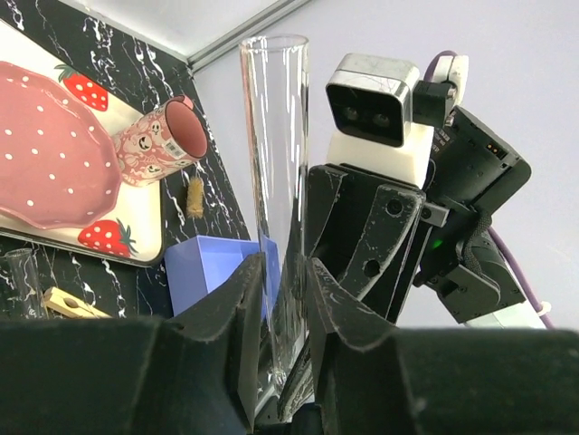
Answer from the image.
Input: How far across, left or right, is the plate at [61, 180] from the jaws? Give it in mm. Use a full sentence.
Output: Measured left/right from the fingertips, the plate at [61, 180] sits 269 millimeters to the left.
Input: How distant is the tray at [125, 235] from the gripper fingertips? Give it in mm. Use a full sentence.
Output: The distance from the fingertips to the tray at [125, 235] is 400 millimeters.
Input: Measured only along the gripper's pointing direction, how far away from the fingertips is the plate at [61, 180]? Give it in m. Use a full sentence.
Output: Only counting the approach direction, the plate at [61, 180] is forward of the fingertip plane by 0.218 meters.
